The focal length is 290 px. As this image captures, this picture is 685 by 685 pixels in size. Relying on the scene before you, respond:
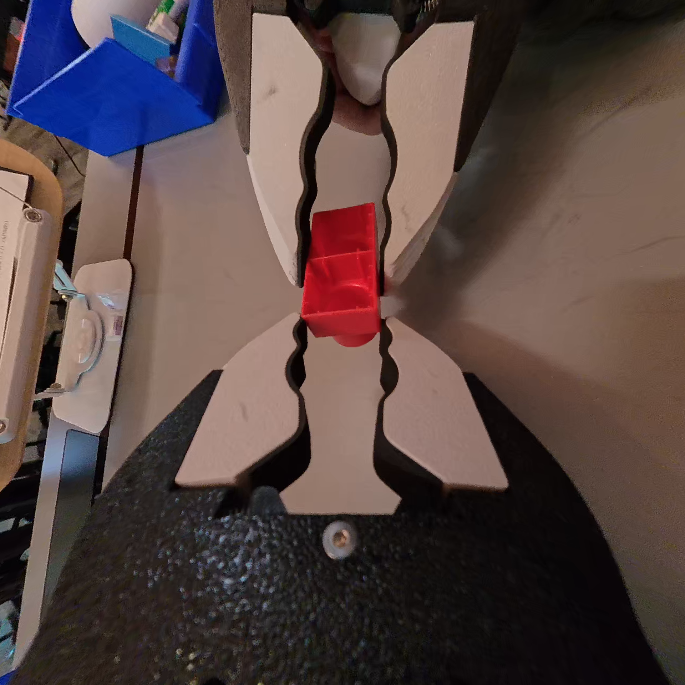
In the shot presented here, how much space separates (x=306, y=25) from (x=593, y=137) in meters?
0.16

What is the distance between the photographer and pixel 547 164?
16.7 centimetres

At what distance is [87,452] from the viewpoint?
372 mm

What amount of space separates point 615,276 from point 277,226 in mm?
170

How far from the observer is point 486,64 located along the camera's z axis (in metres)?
0.09

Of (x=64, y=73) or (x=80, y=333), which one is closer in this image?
(x=64, y=73)

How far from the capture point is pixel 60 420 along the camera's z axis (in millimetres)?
419

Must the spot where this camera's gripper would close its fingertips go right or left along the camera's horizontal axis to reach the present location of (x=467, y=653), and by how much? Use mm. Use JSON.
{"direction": "right", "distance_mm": 17}

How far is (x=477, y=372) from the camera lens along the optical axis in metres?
0.17

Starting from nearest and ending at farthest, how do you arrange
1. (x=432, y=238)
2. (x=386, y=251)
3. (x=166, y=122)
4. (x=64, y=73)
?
(x=386, y=251)
(x=432, y=238)
(x=64, y=73)
(x=166, y=122)

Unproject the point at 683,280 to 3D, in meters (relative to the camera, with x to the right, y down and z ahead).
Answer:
(0.161, -0.029, 0.135)

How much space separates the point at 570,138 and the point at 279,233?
6.92 inches

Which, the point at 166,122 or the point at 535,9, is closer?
the point at 535,9

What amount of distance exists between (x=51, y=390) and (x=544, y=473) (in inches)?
20.98

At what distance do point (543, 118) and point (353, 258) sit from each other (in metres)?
0.16

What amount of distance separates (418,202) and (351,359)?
123mm

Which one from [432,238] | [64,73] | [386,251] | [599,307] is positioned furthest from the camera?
[64,73]

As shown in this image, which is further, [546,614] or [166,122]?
[166,122]

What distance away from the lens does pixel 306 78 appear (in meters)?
0.10

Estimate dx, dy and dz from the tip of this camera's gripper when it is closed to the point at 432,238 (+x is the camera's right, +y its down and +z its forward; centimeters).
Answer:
(6.1, -6.0, 5.1)

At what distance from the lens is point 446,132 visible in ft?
0.33

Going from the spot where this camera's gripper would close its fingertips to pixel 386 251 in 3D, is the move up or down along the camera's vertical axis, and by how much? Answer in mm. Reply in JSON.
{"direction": "up", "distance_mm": 28}

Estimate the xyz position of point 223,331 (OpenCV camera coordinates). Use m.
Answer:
(-0.116, -0.010, 0.281)

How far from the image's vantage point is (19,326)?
251 mm

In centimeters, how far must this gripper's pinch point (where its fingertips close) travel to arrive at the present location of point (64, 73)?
38.7

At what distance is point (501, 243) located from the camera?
174 mm

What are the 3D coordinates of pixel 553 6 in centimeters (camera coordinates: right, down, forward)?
(11.1, -17.7, 15.1)
